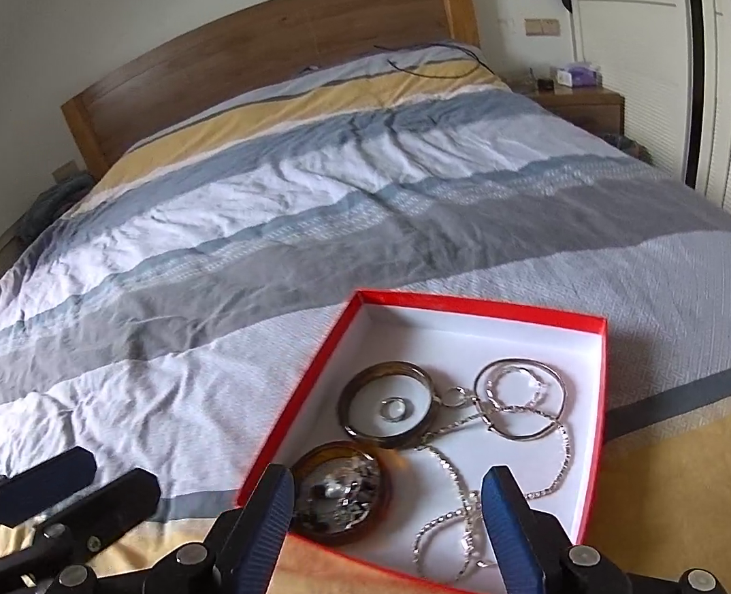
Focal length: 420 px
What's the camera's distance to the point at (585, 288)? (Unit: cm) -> About 33.9 cm from the camera.
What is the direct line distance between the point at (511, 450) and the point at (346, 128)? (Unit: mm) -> ~944 mm
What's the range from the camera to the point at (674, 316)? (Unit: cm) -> That's 28.9 cm.
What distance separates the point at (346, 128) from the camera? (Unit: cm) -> Close to 101.6 cm.
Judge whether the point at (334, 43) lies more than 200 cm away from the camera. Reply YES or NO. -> NO
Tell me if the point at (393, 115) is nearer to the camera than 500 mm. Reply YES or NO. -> NO
